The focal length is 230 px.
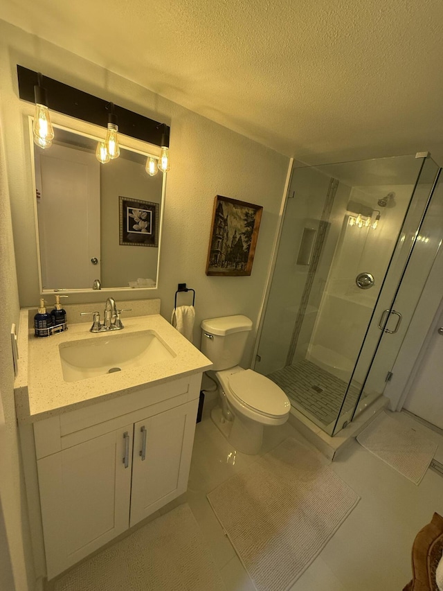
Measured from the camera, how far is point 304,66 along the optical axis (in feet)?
2.97

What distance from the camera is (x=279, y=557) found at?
115 cm

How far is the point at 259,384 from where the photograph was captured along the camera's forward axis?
5.51 ft

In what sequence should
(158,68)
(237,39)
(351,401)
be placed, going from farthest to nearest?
(351,401) → (158,68) → (237,39)

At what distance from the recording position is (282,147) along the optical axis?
1.68m

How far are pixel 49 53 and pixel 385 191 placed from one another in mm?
2347

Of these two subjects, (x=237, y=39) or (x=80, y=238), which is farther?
(x=80, y=238)

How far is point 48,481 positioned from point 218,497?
3.18ft

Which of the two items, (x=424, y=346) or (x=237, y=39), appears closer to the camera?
(x=237, y=39)

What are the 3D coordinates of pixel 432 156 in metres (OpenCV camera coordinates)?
(1.43, -0.94, 1.56)

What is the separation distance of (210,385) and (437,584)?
4.80 ft

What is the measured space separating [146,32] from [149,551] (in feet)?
7.27

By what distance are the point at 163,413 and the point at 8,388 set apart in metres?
0.61

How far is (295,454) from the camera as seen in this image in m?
1.71

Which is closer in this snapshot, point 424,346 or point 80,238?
point 80,238

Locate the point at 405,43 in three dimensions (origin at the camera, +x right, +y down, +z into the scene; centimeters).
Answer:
(59, -81, 74)

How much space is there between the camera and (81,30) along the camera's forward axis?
0.86 m

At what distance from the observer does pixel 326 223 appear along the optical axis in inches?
90.5

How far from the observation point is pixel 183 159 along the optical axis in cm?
138

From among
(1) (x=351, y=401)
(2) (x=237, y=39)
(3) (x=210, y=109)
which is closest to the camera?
(2) (x=237, y=39)

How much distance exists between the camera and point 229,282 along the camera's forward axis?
187cm

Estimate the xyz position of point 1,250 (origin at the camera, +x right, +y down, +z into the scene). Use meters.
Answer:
(-0.53, -0.11, 0.56)

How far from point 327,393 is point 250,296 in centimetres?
122
